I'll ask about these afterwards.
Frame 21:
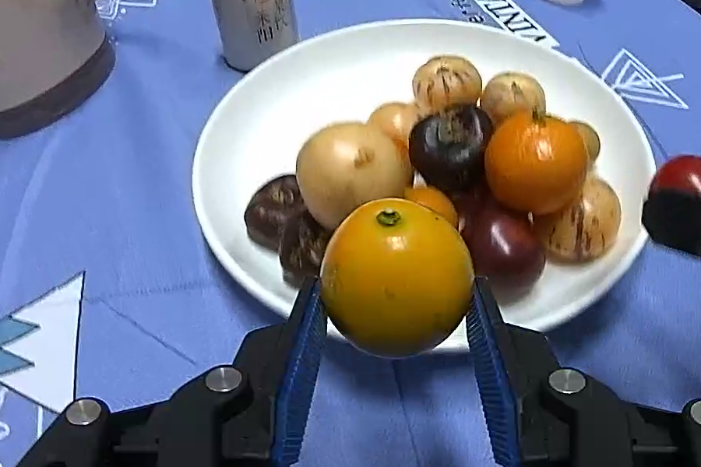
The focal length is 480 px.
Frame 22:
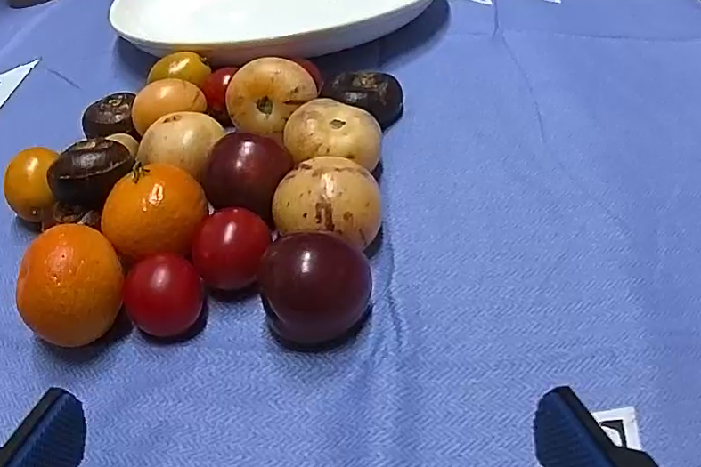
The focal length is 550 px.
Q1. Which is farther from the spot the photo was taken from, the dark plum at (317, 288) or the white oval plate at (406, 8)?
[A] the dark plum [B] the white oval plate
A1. [B]

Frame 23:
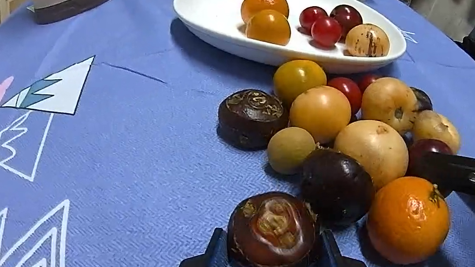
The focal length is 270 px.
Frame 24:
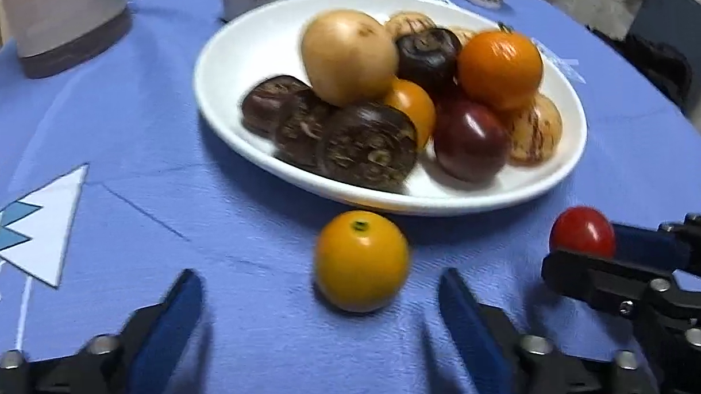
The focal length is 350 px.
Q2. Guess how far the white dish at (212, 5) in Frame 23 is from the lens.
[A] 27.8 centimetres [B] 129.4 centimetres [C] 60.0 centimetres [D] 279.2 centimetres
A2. [A]

